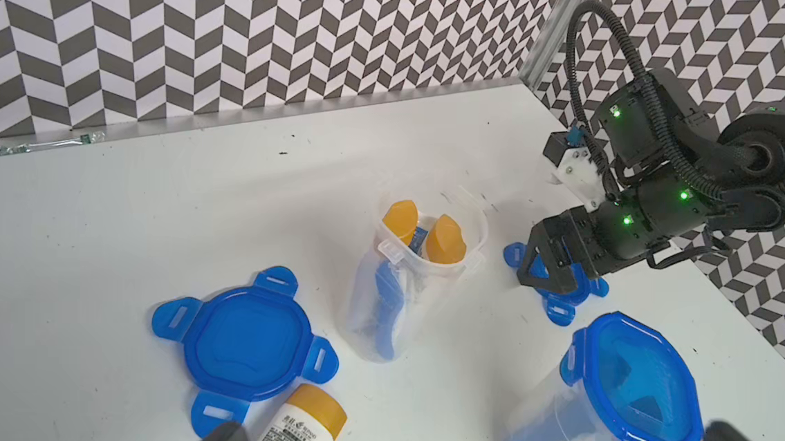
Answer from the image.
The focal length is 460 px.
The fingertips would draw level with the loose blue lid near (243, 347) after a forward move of 19 centimetres.
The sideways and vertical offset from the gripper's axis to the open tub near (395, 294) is 4 centimetres left and 13 centimetres down.
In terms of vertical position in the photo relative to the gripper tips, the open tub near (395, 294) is further up.
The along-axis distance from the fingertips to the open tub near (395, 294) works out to 19 centimetres.
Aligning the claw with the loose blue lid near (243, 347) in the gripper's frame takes 15 centimetres left and 17 centimetres down.
